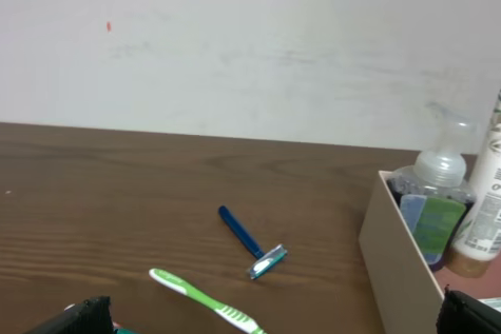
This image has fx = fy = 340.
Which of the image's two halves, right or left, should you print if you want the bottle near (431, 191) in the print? right
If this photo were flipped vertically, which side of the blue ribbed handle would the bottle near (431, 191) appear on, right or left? right
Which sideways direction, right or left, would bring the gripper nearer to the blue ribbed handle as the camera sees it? left
